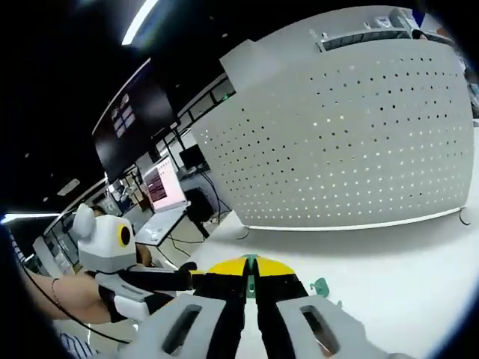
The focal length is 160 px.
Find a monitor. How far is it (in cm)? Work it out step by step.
Location: (191, 156)
Opposite edges: (187, 148), (196, 166)
Size in the image = √((196 - 187)² + (166 - 148)²) = 20 px
True size ≈ 36.8 cm
Depth = focal length × true size / size in the image = 160 × 36.8 / 20 = 294.4 cm
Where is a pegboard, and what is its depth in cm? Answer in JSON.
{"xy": [355, 137], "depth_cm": 22.2}
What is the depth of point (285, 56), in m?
1.931
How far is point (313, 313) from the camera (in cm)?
4.6
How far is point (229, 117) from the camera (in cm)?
33.5
